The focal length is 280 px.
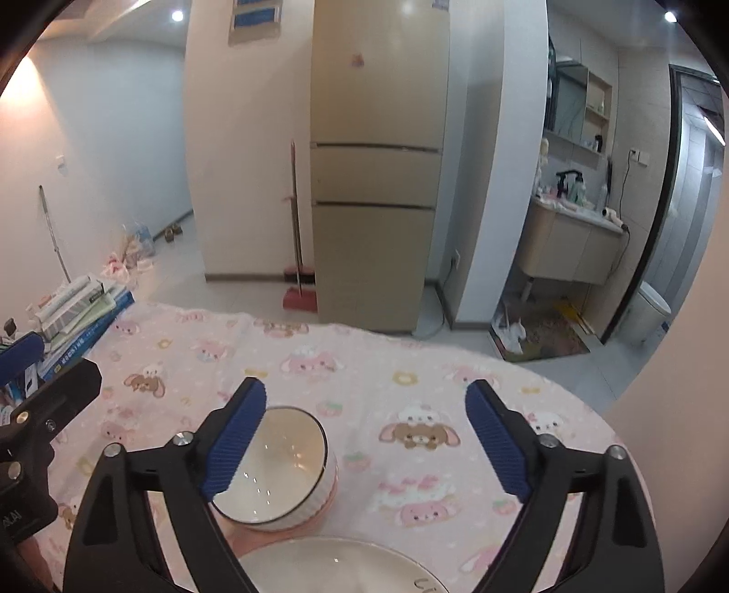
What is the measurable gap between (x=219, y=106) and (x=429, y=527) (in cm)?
189.7

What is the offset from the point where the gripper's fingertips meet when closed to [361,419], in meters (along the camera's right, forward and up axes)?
(-0.002, 0.190, -0.103)

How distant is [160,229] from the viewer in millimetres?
2541

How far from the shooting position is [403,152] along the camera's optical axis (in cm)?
95.5

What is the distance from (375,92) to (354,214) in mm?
510

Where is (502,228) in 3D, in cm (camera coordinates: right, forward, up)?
(67.2, 119.3, 36.7)

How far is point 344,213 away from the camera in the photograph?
1106 mm

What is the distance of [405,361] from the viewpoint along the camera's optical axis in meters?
0.403

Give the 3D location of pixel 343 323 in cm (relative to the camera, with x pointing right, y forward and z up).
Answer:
(-9.9, 145.6, -9.8)

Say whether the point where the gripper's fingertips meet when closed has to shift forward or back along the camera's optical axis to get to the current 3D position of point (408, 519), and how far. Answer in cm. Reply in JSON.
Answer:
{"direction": "forward", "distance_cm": 9.0}

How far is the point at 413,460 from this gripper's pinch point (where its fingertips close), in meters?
0.210

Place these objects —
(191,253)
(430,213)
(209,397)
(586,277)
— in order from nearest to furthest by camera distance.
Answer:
(209,397) → (430,213) → (586,277) → (191,253)

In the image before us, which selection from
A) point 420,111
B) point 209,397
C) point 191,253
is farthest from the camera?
point 191,253

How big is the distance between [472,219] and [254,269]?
1.406 metres

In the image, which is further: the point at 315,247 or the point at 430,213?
the point at 315,247

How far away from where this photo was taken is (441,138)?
0.914 meters

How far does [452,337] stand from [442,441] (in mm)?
1292

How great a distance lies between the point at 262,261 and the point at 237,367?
5.015ft

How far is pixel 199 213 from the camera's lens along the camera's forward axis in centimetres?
156.4

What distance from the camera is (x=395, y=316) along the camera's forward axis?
143.1 centimetres

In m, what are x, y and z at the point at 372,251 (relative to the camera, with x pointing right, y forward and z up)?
(0.044, 1.207, 0.232)

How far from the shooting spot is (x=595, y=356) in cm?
138.8

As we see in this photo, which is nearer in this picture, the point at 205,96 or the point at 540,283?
the point at 205,96

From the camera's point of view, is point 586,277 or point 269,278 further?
point 269,278

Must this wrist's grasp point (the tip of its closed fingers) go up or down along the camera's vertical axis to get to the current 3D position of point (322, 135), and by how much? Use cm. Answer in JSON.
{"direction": "up", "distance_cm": 67.9}

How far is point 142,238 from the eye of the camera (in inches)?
83.76

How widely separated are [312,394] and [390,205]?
92.2 cm
